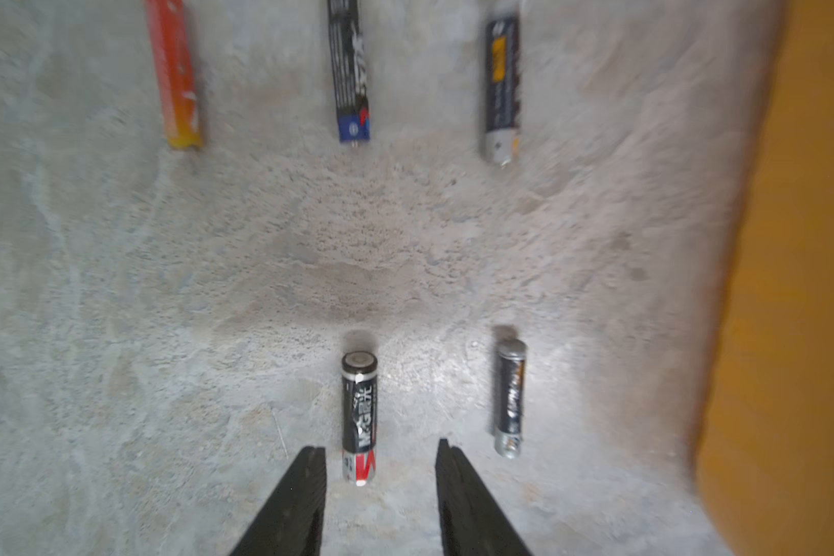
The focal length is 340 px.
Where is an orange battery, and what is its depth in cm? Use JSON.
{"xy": [162, 0], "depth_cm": 10.2}
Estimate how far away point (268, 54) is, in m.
0.109
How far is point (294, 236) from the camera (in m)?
0.122
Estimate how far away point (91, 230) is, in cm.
12.6
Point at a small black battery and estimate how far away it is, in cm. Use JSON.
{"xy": [360, 393], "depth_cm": 12.1}
